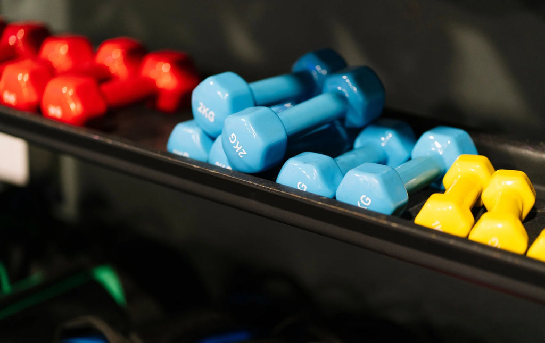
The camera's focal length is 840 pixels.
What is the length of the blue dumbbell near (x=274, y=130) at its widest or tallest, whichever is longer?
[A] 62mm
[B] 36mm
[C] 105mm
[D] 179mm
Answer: D
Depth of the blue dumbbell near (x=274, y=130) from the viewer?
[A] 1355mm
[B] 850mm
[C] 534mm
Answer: B
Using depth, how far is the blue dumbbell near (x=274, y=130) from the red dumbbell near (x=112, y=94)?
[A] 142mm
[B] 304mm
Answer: B
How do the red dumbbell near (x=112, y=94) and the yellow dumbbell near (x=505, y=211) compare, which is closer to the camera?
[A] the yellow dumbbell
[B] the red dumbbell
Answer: A
